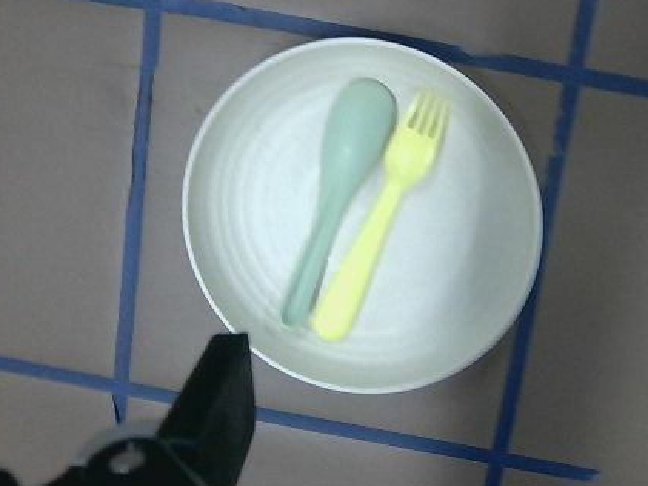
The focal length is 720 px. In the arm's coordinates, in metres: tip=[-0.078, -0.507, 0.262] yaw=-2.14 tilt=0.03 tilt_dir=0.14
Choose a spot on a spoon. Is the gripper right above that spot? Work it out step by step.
Spoon: at (362, 116)
Where the gripper would land: (455, 158)
Error right in the picture ≈ -0.050 m
Error up in the picture ≈ 0.026 m
Picture right, in the arm's axes = (cos(yaw), sin(yaw)) = (cos(-2.14), sin(-2.14)) = (-0.539, -0.842)
Picture up, in the arm's axes = (-sin(yaw), cos(yaw)) = (0.842, -0.539)
Move = error right × picture right + error up × picture up = -0.050 × (-0.539, -0.842) + 0.026 × (0.842, -0.539) = (0.049, 0.028) m
New position = tip + move = (-0.078, -0.507) + (0.049, 0.028) = (-0.029, -0.479) m
Length of the move = √(0.049² + 0.028²) = 0.056 m
Lined up (within 0.02 m)? 0.056 ≥ 0.02, so no
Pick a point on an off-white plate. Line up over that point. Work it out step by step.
Off-white plate: at (457, 265)
Where the gripper would land: (455, 158)
Error right in the picture ≈ 0.002 m
Error up in the picture ≈ -0.064 m
Picture right, in the arm's axes = (cos(yaw), sin(yaw)) = (cos(-2.14), sin(-2.14)) = (-0.539, -0.842)
Picture up, in the arm's axes = (-sin(yaw), cos(yaw)) = (0.842, -0.539)
Move = error right × picture right + error up × picture up = 0.002 × (-0.539, -0.842) + (-0.064) × (0.842, -0.539) = (-0.055, 0.033) m
New position = tip + move = (-0.078, -0.507) + (-0.055, 0.033) = (-0.133, -0.474) m
Length of the move = √((-0.055)² + 0.033²) = 0.064 m
Already lined up (within 0.02 m)? 0.064 ≥ 0.02, so no
